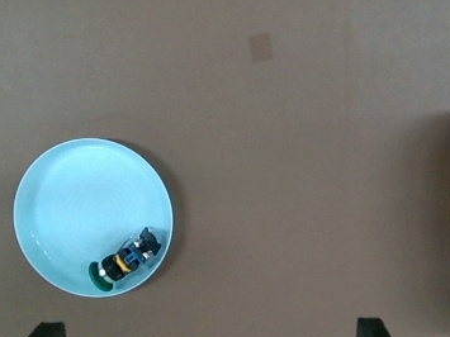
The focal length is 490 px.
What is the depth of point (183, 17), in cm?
54.9
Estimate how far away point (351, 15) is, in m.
0.538
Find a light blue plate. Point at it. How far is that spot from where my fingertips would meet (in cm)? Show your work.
Where the fingertips would meet: at (215, 330), depth ~ 16.4 cm
Light blue plate: at (91, 193), depth ~ 57.1 cm
Forward = object depth - fingertip depth = 57.1 - 16.4 = 40.7 cm
Right of the fingertips ~ -16.9 cm
Down from the fingertips ~ -0.6 cm
Straight-line distance = sqrt(forward**2 + right**2 + down**2) = sqrt(40.7**2 + (-16.9)**2 + (-0.6)**2) = 44.1 cm
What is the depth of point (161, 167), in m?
0.567
